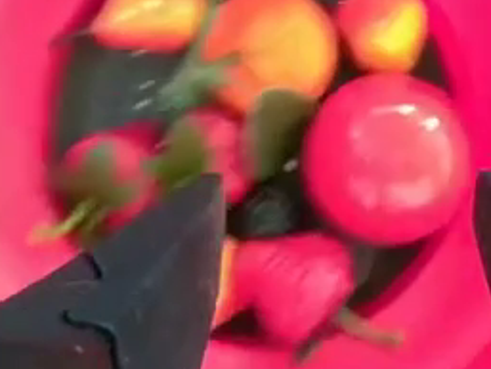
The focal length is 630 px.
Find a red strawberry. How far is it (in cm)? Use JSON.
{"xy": [293, 268], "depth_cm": 18.7}
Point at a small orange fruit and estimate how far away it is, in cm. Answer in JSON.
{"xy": [151, 14], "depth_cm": 19.4}
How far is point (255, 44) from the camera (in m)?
0.185
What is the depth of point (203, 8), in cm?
20.0
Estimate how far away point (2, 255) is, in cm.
16.1
